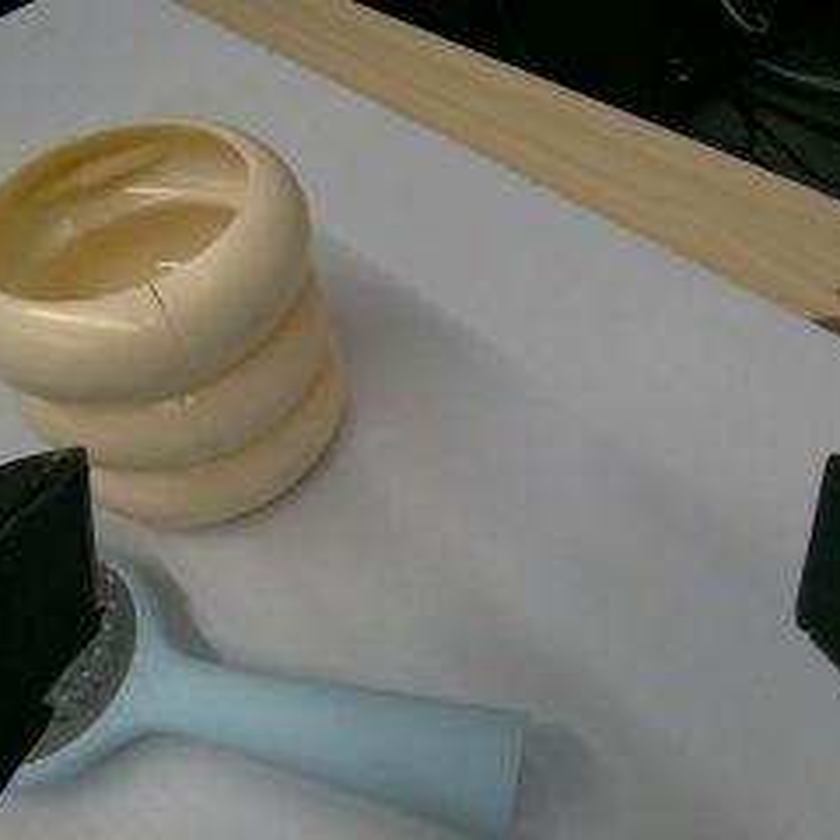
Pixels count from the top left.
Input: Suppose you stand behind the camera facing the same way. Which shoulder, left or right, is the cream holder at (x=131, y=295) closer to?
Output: left
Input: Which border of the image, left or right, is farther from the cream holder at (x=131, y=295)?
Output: right
